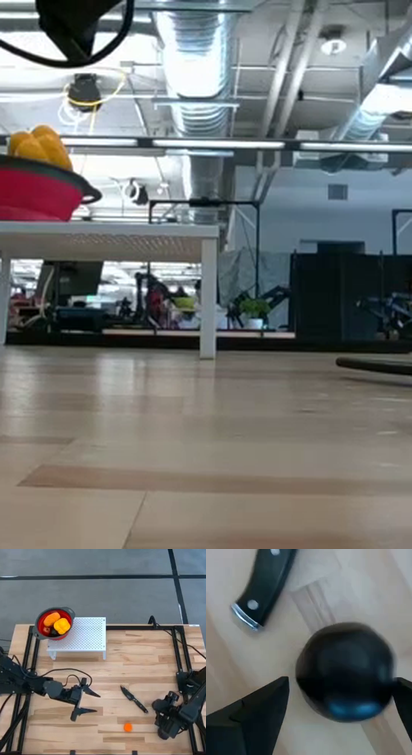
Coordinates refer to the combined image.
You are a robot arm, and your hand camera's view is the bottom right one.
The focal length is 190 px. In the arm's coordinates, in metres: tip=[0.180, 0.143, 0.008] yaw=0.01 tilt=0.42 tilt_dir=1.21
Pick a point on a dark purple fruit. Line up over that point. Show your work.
Dark purple fruit: pixel (345, 670)
Going straight down, the gripper lands at: (342, 684)
Gap right in the image ≈ -0.005 m
Gap up in the image ≈ 0.009 m
Image right, in the arm's axes = (cos(yaw), sin(yaw)) = (cos(0.01), sin(0.01)) = (1.000, 0.010)
Image up, in the arm's axes = (-sin(yaw), cos(yaw)) = (-0.010, 1.000)
Move = gap right · image right + gap up · image up = -0.005 · (1.000, 0.010) + 0.009 · (-0.010, 1.000) = (-0.005, 0.009) m
Goal = tip + move = (0.180, 0.143) + (-0.005, 0.009) = (0.175, 0.152) m
Distance to move = √((-0.005)² + 0.009²) = 0.010 m
Already lined up (within 0.02 m)? 0.010 < 0.02, so yes
